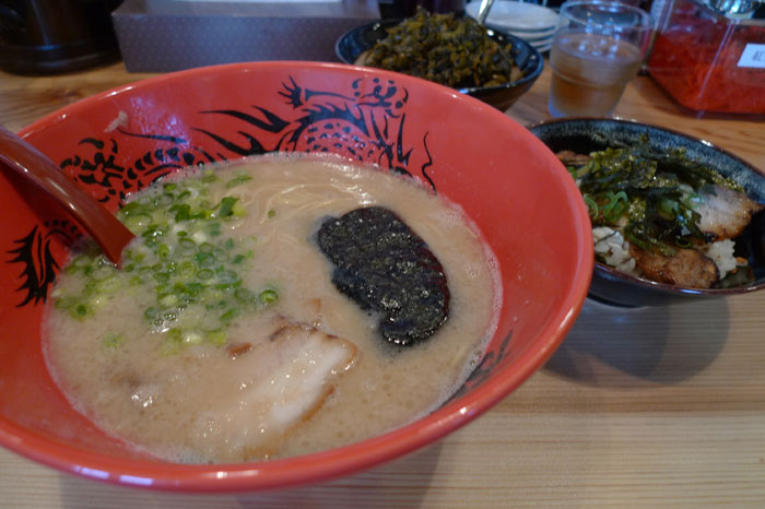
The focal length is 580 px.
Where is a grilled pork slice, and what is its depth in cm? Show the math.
Location: (273, 390)
Endpoints: (210, 449), (331, 334)
Size in pixels = sqrt((331 - 210)^2 + (449 - 334)^2) = 167 px
True size ≈ 5.5 cm
Depth = focal length * true size / size in pixels = 580 * 5.5 / 167 = 19.1 cm
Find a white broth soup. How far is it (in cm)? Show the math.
Location: (260, 315)
Endpoints: (47, 344), (496, 282)
Size in pixels = sqrt((496 - 47)^2 + (344 - 282)^2) = 453 px
True size ≈ 16.7 cm
Depth = focal length * true size / size in pixels = 580 * 16.7 / 453 = 21.4 cm
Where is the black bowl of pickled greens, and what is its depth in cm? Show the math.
Location: (447, 55)
Endpoints: (340, 37), (541, 72)
Size in pixels = sqrt((541 - 340)^2 + (72 - 37)^2) = 204 px
True size ≈ 13.0 cm
Depth = focal length * true size / size in pixels = 580 * 13.0 / 204 = 37.0 cm
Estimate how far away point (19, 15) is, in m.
0.37
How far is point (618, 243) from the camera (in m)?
0.25
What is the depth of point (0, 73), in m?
0.43
